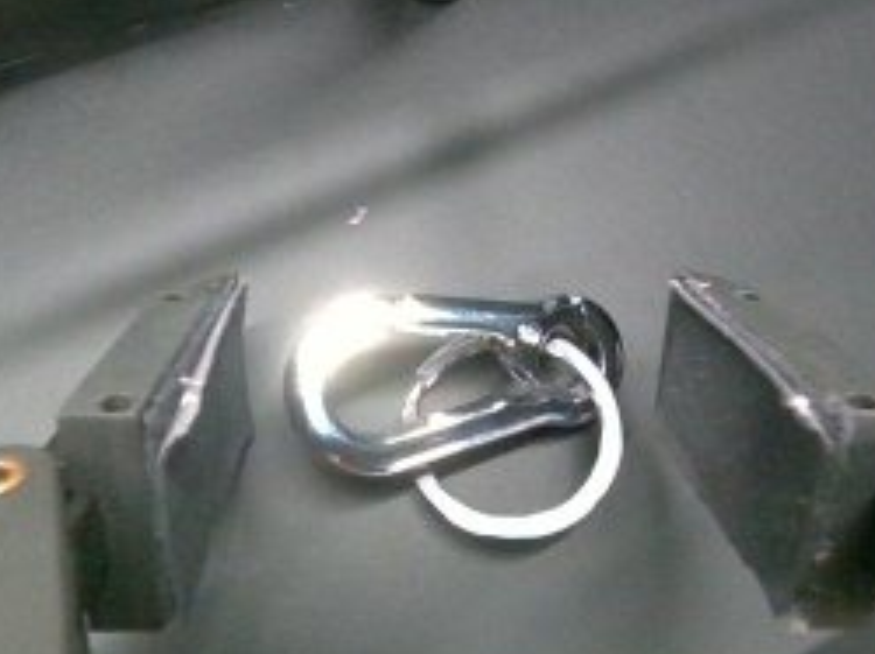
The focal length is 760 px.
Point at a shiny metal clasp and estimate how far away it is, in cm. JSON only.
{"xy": [369, 320], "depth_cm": 10.8}
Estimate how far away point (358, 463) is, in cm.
10.3
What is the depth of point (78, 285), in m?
0.113
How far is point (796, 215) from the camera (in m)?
0.132
